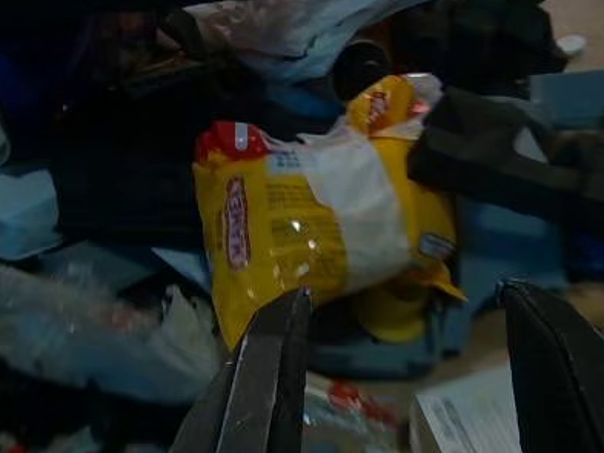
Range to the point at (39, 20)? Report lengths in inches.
around 8.9 in
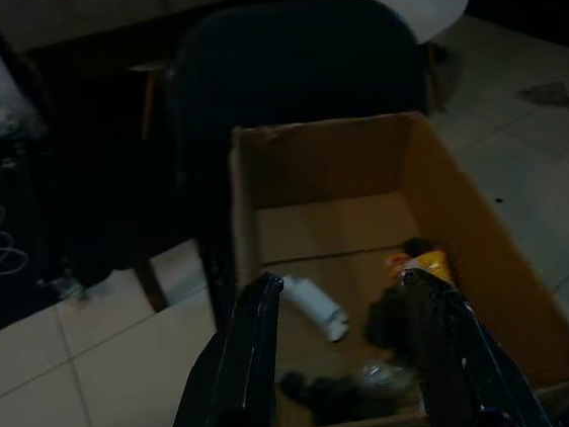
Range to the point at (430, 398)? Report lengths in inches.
around 3.4 in
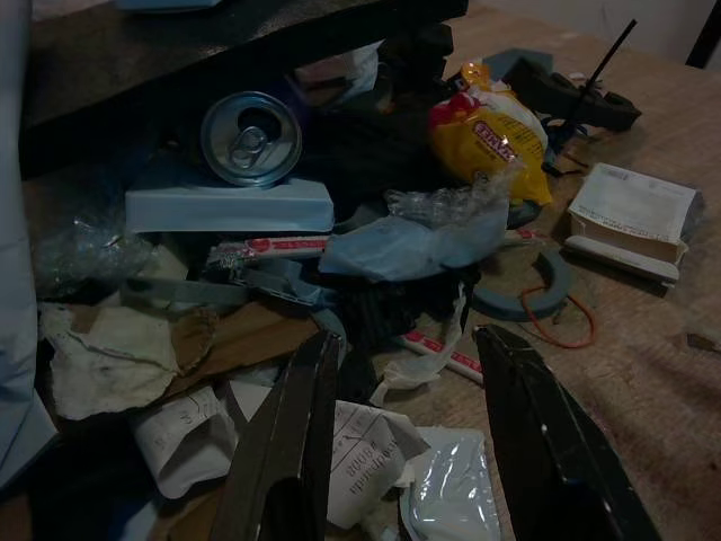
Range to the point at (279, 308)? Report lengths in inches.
around 9.5 in
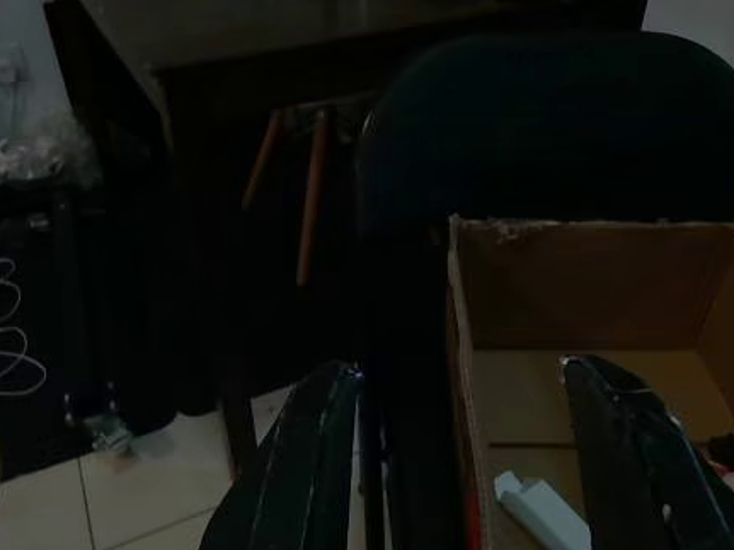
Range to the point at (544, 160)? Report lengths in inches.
around 25.6 in
